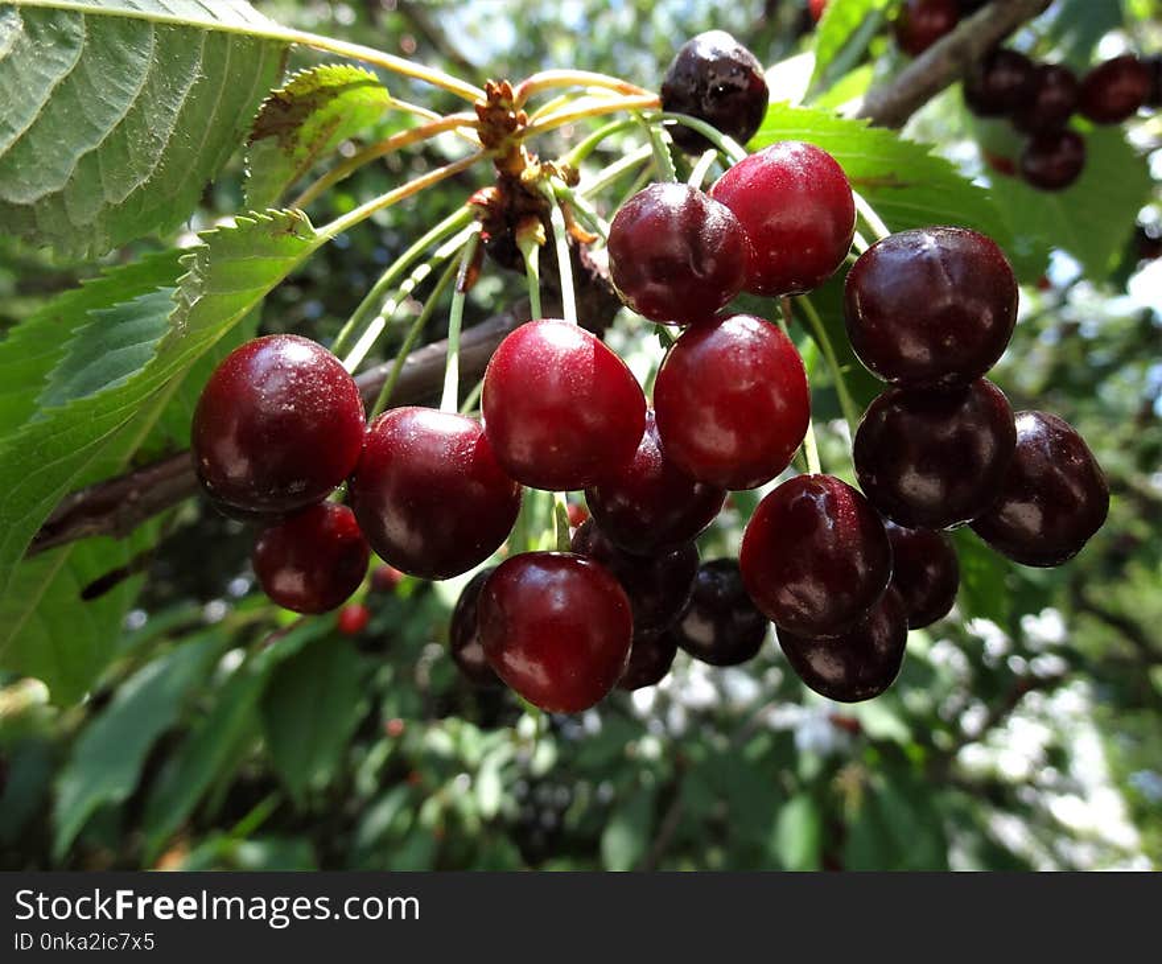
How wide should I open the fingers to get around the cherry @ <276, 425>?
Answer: 2.1 centimeters.
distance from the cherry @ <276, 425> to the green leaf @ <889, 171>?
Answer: 10.2 centimeters.
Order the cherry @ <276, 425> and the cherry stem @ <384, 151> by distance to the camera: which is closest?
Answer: The cherry.
